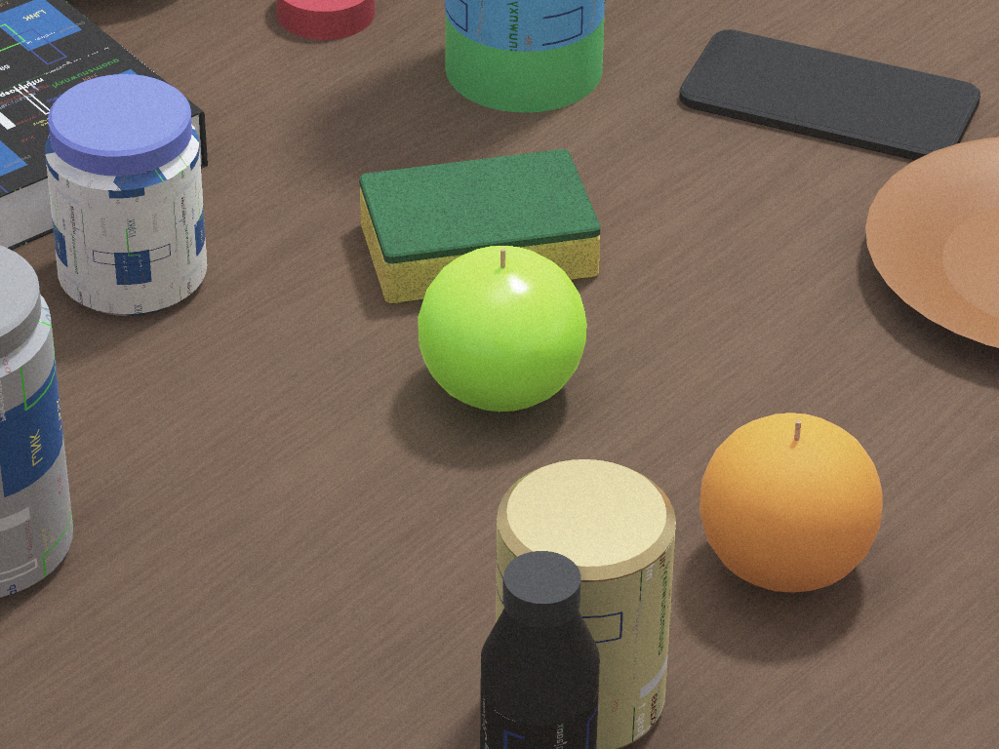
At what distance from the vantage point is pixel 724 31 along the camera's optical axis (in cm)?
173.2

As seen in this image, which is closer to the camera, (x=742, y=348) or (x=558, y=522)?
(x=558, y=522)

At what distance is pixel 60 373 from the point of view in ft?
4.943

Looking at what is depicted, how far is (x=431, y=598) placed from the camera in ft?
4.547

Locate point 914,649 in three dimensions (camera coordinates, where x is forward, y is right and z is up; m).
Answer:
(1.364, 0.184, -0.122)

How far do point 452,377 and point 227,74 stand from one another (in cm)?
33.2

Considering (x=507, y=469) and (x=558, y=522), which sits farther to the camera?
(x=507, y=469)

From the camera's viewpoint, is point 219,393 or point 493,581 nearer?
point 493,581

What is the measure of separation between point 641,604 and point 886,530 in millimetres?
205

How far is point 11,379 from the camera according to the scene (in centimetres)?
130.7

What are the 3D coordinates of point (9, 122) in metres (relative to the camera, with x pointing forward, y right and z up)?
(1.609, -0.257, 0.132)

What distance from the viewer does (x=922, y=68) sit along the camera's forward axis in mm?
1720

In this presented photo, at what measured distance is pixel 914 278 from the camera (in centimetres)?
155.0

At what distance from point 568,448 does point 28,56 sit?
40.2 centimetres

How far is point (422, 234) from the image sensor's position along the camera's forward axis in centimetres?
154.3

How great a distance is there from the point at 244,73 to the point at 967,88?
1.313 ft

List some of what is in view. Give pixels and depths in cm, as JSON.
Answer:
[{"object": "phone", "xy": [829, 95], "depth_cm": 168.4}, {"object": "jar", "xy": [126, 195], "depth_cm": 148.7}]

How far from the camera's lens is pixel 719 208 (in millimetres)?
1617
